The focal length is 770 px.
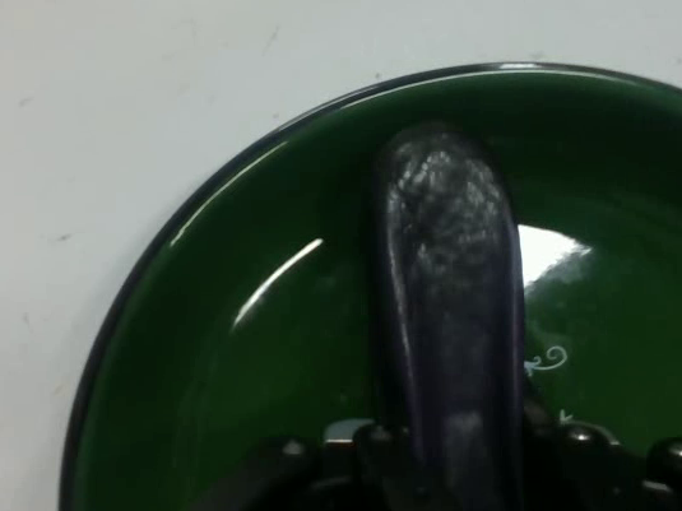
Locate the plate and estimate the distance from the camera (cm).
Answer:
(166, 389), 21.4 cm

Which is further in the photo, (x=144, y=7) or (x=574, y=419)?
(x=144, y=7)

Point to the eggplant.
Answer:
(449, 301)

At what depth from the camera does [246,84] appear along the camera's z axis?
27.6cm

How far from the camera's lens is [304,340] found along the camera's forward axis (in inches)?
9.02

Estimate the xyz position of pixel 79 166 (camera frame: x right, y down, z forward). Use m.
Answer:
(-0.091, -0.031, 0.267)

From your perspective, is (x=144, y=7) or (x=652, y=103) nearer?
(x=652, y=103)

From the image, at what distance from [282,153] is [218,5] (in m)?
0.10

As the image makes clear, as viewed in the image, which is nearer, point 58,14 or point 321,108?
point 321,108

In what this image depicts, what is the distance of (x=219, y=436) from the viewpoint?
8.56 inches

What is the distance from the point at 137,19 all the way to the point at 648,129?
0.606 ft

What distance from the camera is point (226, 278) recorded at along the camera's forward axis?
225 mm

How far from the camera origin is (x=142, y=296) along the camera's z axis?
0.21m

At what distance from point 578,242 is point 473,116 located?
0.164ft

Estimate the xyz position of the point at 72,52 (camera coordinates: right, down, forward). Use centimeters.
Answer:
(-10.0, -7.5, 28.8)

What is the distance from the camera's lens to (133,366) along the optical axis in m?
0.21

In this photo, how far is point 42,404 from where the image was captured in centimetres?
23.3

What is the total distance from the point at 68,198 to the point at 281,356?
9.7 cm

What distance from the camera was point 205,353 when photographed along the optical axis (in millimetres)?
222
